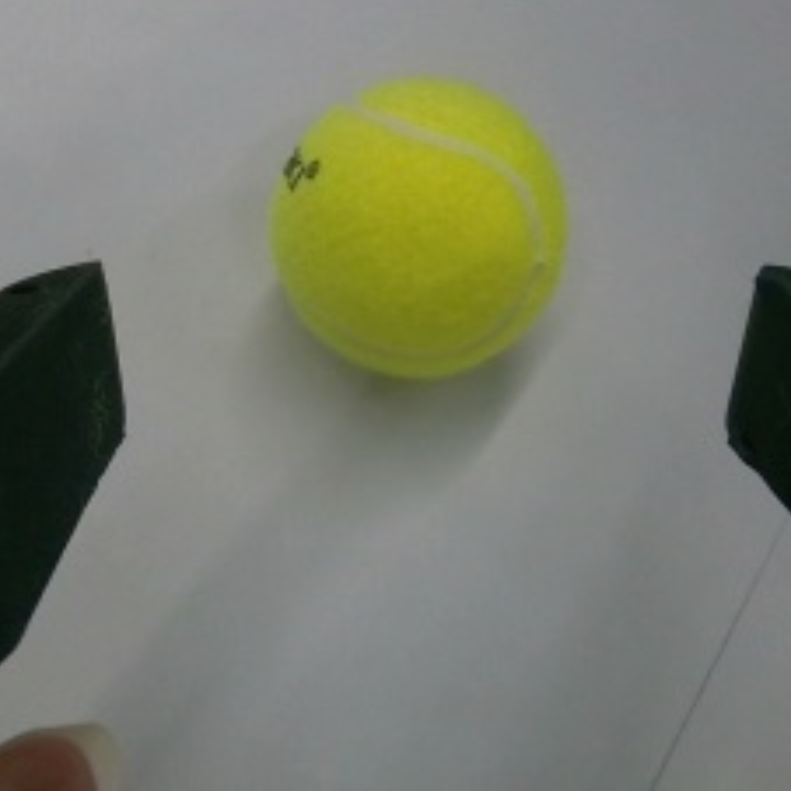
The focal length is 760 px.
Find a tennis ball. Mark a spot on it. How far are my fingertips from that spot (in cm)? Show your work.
Where the fingertips would meet: at (411, 338), depth ≈ 10.8 cm
Tennis ball: at (418, 204), depth ≈ 14.5 cm
Ahead = object depth - fingertip depth = 14.5 - 10.8 = 3.7 cm
Right of the fingertips ≈ 0.3 cm
Down from the fingertips ≈ -2.7 cm
Total distance = sqrt(ahead^2 + right^2 + down^2) = sqrt(3.7^2 + 0.3^2 + (-2.7)^2) = 4.6 cm
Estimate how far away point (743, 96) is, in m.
0.27
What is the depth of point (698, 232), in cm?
23.6
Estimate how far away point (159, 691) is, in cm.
15.3
